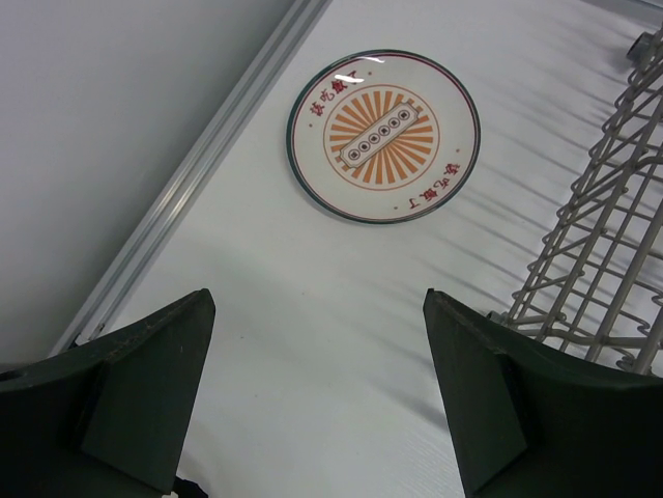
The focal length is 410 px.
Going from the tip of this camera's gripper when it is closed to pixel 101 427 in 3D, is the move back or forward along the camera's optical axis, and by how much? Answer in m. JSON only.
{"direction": "back", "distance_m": 0.070}

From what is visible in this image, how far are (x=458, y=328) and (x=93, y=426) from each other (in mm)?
89

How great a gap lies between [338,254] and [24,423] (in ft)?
1.180

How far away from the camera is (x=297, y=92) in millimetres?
466

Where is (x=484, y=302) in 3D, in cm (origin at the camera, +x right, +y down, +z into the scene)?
(14.3, 5.1, 39.0)

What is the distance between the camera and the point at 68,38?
0.357 metres

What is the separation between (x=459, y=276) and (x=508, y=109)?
192 millimetres

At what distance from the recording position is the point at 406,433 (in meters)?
0.369

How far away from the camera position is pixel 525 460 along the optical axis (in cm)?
7.5

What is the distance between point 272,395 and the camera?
0.389m

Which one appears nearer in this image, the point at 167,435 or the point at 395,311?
the point at 167,435

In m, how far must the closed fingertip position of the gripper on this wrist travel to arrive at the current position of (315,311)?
0.259

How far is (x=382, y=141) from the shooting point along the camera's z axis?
0.436m

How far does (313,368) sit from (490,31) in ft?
1.375

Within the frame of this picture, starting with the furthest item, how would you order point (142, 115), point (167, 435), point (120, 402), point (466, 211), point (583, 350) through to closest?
point (142, 115), point (466, 211), point (583, 350), point (167, 435), point (120, 402)

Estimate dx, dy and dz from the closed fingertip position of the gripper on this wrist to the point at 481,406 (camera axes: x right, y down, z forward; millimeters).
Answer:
(41, 19, -53)

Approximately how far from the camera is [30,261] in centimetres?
43.7

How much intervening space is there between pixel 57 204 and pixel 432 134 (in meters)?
0.408

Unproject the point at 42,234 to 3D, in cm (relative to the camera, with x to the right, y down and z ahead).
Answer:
(-31.6, -1.6, 43.4)

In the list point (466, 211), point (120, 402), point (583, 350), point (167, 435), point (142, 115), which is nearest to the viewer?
point (120, 402)

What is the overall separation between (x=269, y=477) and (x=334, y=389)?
9.8 centimetres

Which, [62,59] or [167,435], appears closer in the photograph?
[167,435]

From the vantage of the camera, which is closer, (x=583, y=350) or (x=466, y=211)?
(x=583, y=350)

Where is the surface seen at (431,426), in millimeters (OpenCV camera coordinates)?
(87, 161, 368)

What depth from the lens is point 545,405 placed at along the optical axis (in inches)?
2.64

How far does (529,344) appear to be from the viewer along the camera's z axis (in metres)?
0.092

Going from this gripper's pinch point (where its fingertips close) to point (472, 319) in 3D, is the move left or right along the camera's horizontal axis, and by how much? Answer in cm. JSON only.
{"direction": "right", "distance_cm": 4.4}
